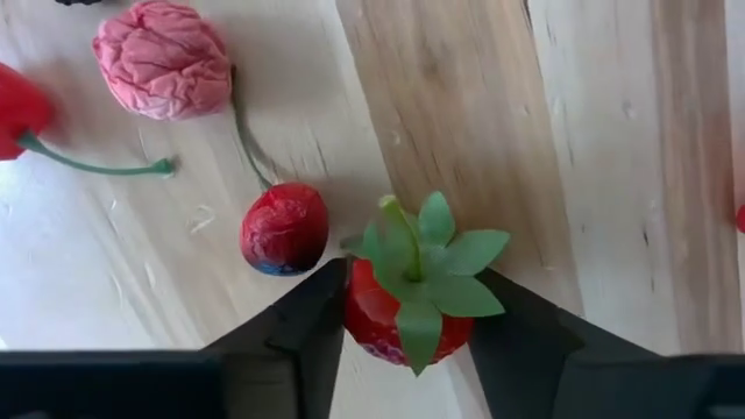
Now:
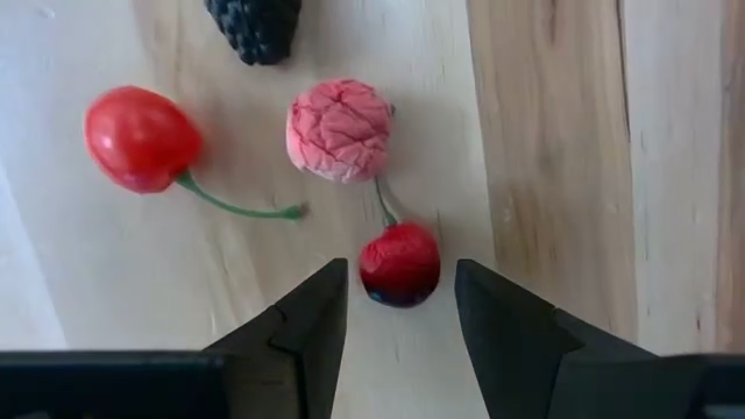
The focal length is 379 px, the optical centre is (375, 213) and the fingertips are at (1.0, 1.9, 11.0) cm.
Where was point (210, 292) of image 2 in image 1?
[108, 260]
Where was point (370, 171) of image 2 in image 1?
[198, 104]
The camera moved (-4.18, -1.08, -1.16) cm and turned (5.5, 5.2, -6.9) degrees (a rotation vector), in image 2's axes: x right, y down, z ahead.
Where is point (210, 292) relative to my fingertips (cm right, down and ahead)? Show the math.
Same point in image 1: (108, 260)
Lens distortion: small
Without the rotation = (108, 260) rotated by (-5.5, -5.2, 6.9) degrees = (42, 265)
Parallax in x = 42 - 210 = -168 px
Pixels from centre = 42 - 375 = -333 px
Depth = (focal length * move right - pixels from centre * move ahead) / parallax = (379 * (-4.18) - (-333) * (-1.16)) / (-168) = (-1584.22 - 386.28) / (-168) = -1970.5 / (-168) = 11.7 cm
Right of the camera = (x - centre x) * depth / focal length = (210 - 375) * 11.7 / 379 = -5.1 cm
Down from the camera = (y - centre y) * depth / focal length = (292 - 213) * 11.7 / 379 = 2.4 cm
Offset = (right, down, depth) - fingertips = (-5.1, 2.4, 11.7) - (1.0, 1.9, 11.0) = (-6.1, 0.5, 0.7) cm
If I closed now, would that point be between the fingertips? no
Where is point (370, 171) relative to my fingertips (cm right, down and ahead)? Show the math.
Same point in image 1: (198, 104)
Lens distortion: small
Without the rotation = (198, 104) rotated by (-5.5, -5.2, 6.9) degrees = (172, 116)
Parallax in x = 172 - 370 = -198 px
Pixels from centre = 172 - 375 = -203 px
Depth = (focal length * move right - pixels from centre * move ahead) / parallax = (379 * (-4.18) - (-203) * (-1.16)) / (-198) = (-1584.22 - 235.48) / (-198) = -1819.7 / (-198) = 9.2 cm
Right of the camera = (x - centre x) * depth / focal length = (370 - 375) * 9.2 / 379 = -0.1 cm
Down from the camera = (y - centre y) * depth / focal length = (171 - 213) * 9.2 / 379 = -1.0 cm
Offset = (right, down, depth) - fingertips = (-0.1, -1.0, 9.2) - (1.0, 1.9, 11.0) = (-1.1, -2.9, -1.8) cm
If I closed now, would that point be between the fingertips? no
